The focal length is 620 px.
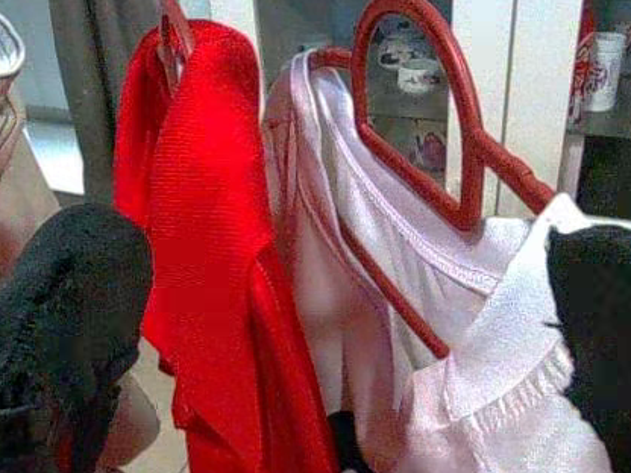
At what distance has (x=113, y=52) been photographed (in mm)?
1106

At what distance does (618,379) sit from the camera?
8.6 cm

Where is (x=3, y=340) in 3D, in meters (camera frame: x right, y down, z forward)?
(-0.031, 0.010, 0.062)

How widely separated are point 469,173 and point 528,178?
24 millimetres

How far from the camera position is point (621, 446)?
85 mm

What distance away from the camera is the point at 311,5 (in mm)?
811

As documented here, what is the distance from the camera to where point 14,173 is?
1.128 ft

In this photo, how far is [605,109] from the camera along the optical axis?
0.70 meters

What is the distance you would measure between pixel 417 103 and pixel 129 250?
0.70 metres

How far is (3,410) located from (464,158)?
0.16 metres

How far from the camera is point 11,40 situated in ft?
1.15

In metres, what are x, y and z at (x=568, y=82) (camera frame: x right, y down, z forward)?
(0.258, -0.157, 0.618)

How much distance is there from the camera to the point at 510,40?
2.015ft

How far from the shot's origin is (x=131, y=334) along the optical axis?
0.09 metres

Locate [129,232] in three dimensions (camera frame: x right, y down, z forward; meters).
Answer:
(-0.029, -0.001, 0.095)
